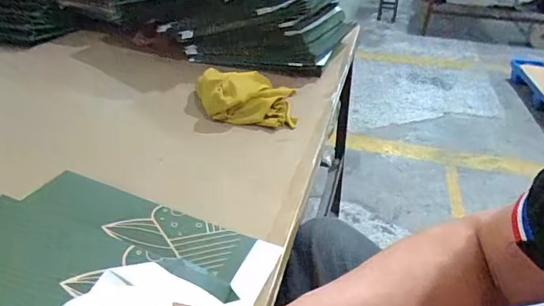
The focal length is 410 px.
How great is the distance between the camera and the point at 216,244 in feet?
1.570

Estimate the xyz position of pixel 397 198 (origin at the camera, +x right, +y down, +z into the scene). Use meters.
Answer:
(0.553, 0.198, 1.828)

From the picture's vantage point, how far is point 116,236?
476mm

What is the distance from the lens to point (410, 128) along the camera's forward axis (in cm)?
243.1

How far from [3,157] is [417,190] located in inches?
62.57

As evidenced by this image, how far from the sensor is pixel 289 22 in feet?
3.033

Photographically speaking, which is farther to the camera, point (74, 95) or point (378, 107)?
point (378, 107)

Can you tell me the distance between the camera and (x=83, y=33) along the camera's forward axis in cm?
114.5

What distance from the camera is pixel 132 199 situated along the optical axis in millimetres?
531

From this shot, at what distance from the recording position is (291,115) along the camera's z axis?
0.779 metres

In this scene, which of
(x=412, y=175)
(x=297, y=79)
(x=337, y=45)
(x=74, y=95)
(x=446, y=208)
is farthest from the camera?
(x=412, y=175)

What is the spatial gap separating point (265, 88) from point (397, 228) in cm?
107.5

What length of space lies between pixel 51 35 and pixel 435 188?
1.634m

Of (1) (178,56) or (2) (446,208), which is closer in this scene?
(1) (178,56)

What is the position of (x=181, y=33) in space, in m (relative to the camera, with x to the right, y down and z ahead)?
(-0.223, -0.295, 1.023)

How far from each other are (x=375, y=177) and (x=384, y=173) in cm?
6.4

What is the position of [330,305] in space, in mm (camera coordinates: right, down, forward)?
(41, 107, 292)

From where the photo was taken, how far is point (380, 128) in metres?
2.422

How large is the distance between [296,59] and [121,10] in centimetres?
50.4

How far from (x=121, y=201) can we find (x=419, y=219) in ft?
4.745

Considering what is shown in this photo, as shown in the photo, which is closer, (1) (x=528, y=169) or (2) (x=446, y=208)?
(2) (x=446, y=208)

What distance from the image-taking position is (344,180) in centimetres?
191.0

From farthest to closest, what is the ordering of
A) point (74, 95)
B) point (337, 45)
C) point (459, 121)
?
1. point (459, 121)
2. point (337, 45)
3. point (74, 95)
